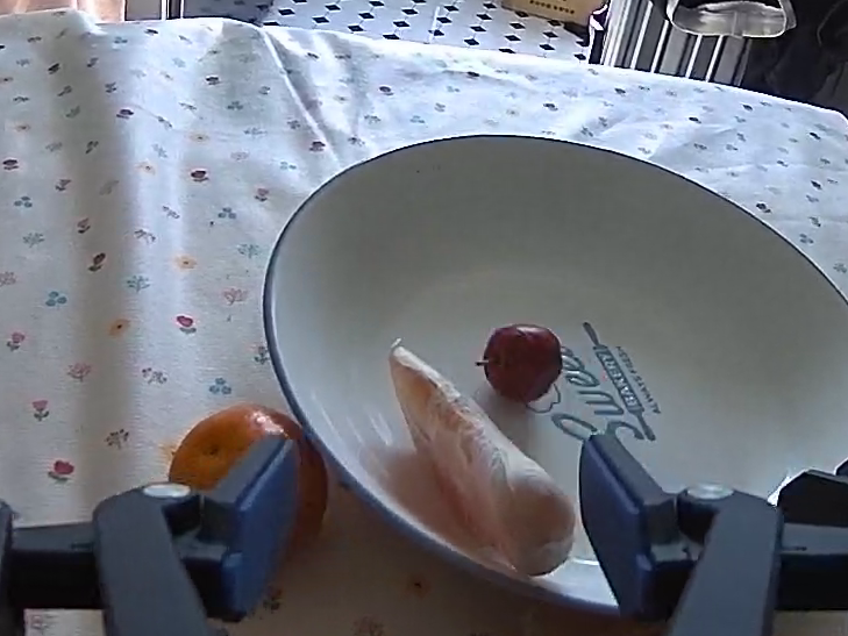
From the camera's point of view, is the dark red fruit located at (519,362) or the large orange located at (202,445) farther away?
The dark red fruit
i wonder if the dark red fruit located at (519,362) is wider than 1.4 centimetres
Yes or no?
Yes
